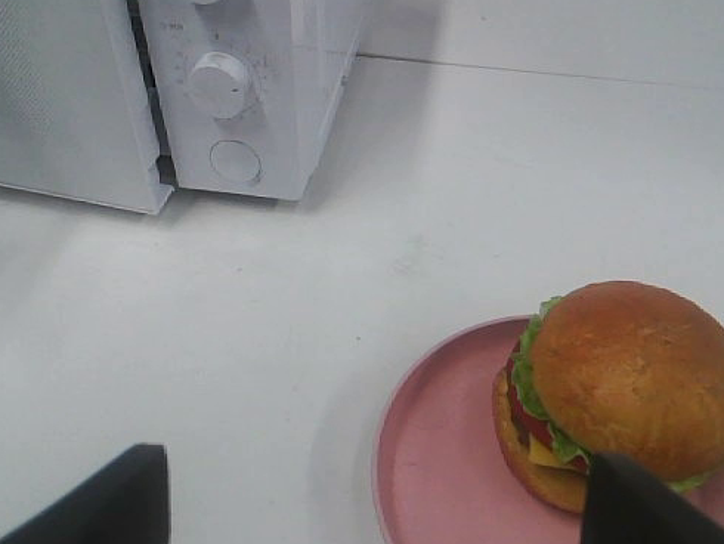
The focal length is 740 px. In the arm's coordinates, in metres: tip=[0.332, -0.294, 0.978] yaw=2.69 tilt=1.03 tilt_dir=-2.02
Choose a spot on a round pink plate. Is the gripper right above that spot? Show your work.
Round pink plate: pixel (458, 500)
Going straight down, the gripper lands: below the image
Error right in the image ~ 0.043 m
Error up in the image ~ 0.106 m
Image right, in the arm's axes = (cos(yaw), sin(yaw)) = (cos(2.69), sin(2.69)) = (-0.900, 0.436)
Image up, in the arm's axes = (-sin(yaw), cos(yaw)) = (-0.436, -0.900)
Move = error right * image right + error up * image up = 0.043 * (-0.900, 0.436) + 0.106 * (-0.436, -0.900) = (-0.085, -0.077) m
Target = tip + move = (0.332, -0.294) + (-0.085, -0.077) = (0.247, -0.371) m
Distance to move = sqrt((-0.085)**2 + (-0.077)**2) = 0.115 m
Lined up (within 0.02 m)? 0.115 >= 0.02, so no
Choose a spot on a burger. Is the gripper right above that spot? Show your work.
Burger: pixel (627, 382)
Going straight down, the gripper lands: below the image
Error right in the image ~ 0.105 m
Error up in the image ~ 0.116 m
Image right, in the arm's axes = (cos(yaw), sin(yaw)) = (cos(2.69), sin(2.69)) = (-0.900, 0.436)
Image up, in the arm's axes = (-sin(yaw), cos(yaw)) = (-0.436, -0.900)
Move = error right * image right + error up * image up = 0.105 * (-0.900, 0.436) + 0.116 * (-0.436, -0.900) = (-0.145, -0.059) m
Target = tip + move = (0.332, -0.294) + (-0.145, -0.059) = (0.187, -0.353) m
Distance to move = sqrt((-0.145)**2 + (-0.059)**2) = 0.157 m
Lined up (within 0.02 m)? 0.157 >= 0.02, so no
